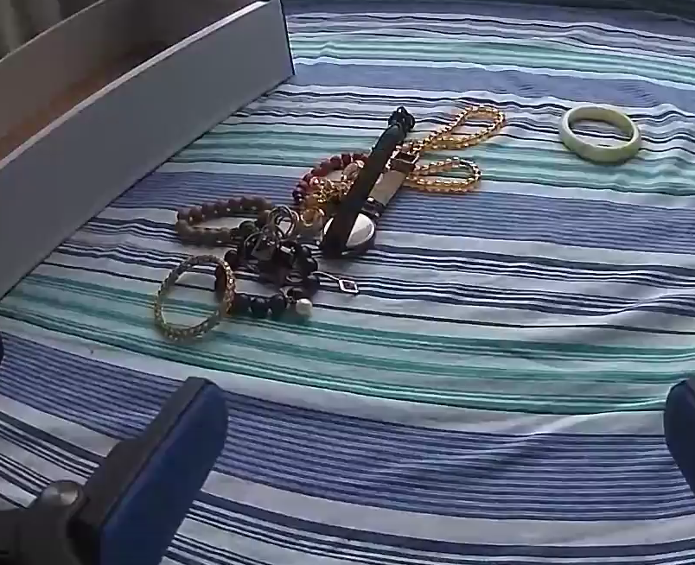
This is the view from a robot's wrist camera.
The distance from the camera to the black-strapped watch seen at (366, 197) comes out to 376 millimeters.
Of the long white box seen at (63, 154) and point (435, 113), the camera is closer to the long white box seen at (63, 154).
Of point (297, 69) and point (233, 261), the one in front from the camera's view is point (233, 261).
As far as I can tell, point (213, 16) is 562 millimeters from the camera.
In camera coordinates, point (689, 155) has a depth of 395 millimeters.
Measured from the camera, point (28, 111) is 609 millimeters away.
